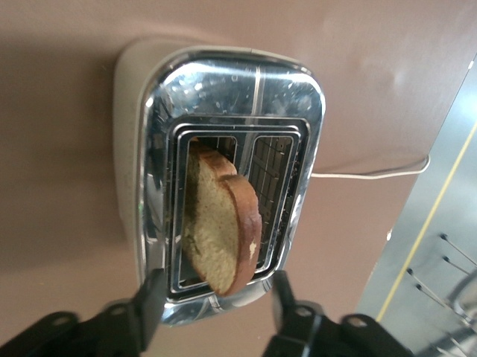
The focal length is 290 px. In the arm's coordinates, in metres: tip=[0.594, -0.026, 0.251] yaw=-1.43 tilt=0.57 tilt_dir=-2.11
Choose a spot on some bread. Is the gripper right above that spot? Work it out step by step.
Bread: pixel (220, 223)
Where the gripper would land: (182, 219)
Error right in the image ≈ 0.020 m
Error up in the image ≈ 0.006 m
Image right, in the arm's axes = (cos(yaw), sin(yaw)) = (cos(-1.43), sin(-1.43)) = (0.140, -0.990)
Image up, in the arm's axes = (-sin(yaw), cos(yaw)) = (0.990, 0.140)
Move = error right × image right + error up × image up = 0.020 × (0.140, -0.990) + 0.006 × (0.990, 0.140) = (0.009, -0.019) m
Goal = tip + move = (0.594, -0.026) + (0.009, -0.019) = (0.603, -0.045) m
Distance to move = √(0.009² + (-0.019)²) = 0.021 m
Lined up (within 0.02 m)? 0.021 ≥ 0.02, so no
